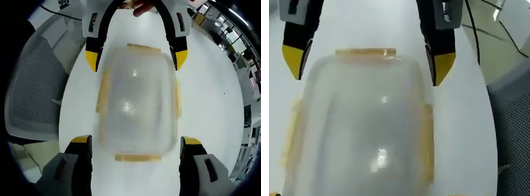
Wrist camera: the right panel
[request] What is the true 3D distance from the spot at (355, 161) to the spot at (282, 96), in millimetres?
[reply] About 156 mm.
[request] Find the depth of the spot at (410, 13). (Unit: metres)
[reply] About 0.325 m.
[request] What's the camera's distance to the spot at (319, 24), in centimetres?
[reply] About 29.0 cm.
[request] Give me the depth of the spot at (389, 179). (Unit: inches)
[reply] About 6.2 in.
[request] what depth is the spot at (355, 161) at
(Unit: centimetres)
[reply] About 16.2 cm.
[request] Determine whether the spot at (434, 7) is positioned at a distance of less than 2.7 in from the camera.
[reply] No.
